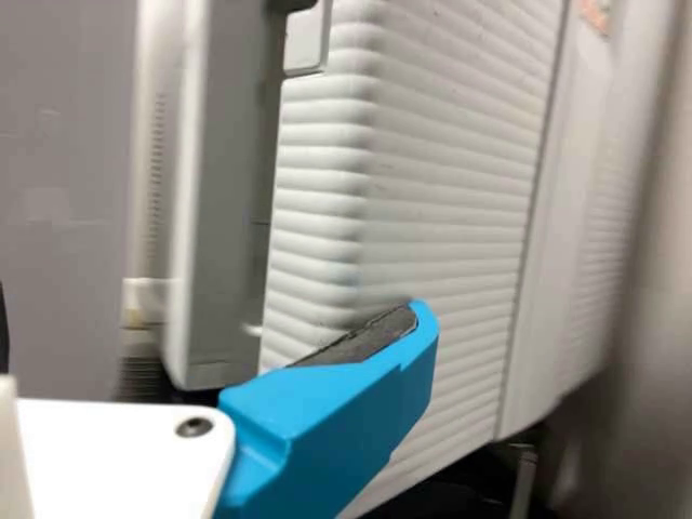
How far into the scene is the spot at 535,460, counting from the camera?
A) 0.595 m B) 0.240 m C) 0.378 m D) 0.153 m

C

